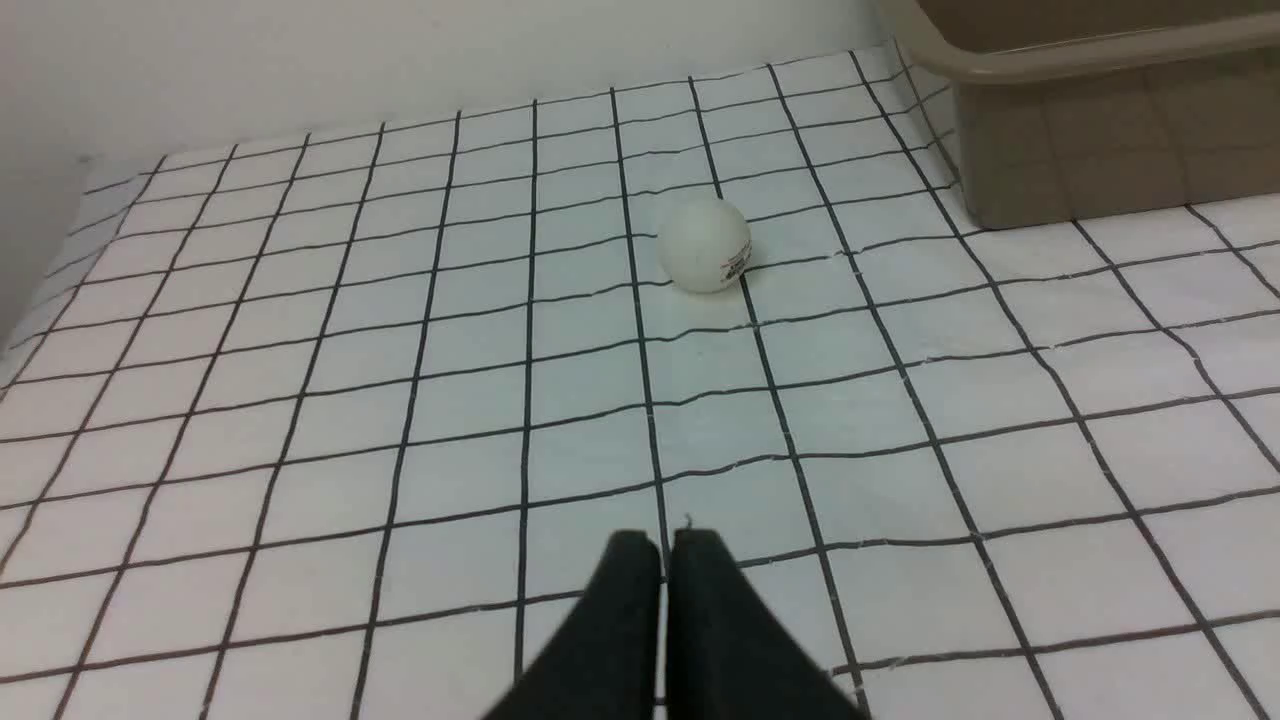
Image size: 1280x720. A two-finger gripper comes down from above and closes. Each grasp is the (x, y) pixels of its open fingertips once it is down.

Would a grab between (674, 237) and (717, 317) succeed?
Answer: Yes

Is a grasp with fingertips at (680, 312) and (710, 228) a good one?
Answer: Yes

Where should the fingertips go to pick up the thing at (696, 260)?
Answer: [[612, 282], [802, 259]]

